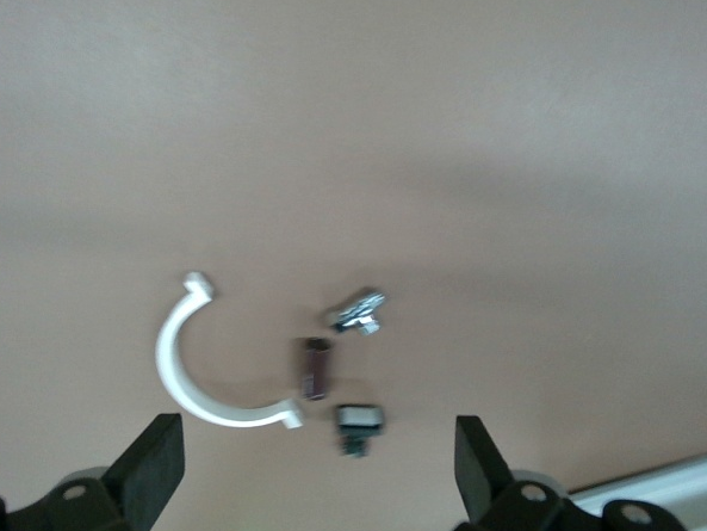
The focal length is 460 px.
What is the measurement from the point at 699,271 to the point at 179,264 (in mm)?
561

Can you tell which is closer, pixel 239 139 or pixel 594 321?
pixel 239 139

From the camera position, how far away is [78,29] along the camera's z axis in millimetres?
388

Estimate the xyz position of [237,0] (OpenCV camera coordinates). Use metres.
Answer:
(-0.099, -0.227, 0.392)

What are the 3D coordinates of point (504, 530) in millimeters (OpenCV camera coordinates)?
(30, 52, 90)

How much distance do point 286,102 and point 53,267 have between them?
280 mm

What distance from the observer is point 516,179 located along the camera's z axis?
463 millimetres

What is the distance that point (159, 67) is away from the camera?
40.2 cm

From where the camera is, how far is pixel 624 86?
0.444 m

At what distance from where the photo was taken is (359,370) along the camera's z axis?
0.512m

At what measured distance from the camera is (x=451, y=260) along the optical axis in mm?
482

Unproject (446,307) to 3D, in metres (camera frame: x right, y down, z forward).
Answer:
(0.100, 0.045, 0.498)

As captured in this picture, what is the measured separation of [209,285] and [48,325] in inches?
6.70

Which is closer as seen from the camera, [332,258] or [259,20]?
[259,20]

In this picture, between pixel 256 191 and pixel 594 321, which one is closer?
pixel 256 191

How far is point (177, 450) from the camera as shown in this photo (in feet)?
0.491

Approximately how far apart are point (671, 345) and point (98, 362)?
2.117 feet

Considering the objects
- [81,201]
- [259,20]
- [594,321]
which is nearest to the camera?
[259,20]

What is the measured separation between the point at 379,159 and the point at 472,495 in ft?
1.160

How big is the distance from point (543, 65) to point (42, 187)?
1.578 feet

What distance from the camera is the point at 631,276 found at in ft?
1.666

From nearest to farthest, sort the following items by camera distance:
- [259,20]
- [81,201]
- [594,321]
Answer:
1. [259,20]
2. [81,201]
3. [594,321]

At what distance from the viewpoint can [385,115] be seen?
0.432 metres
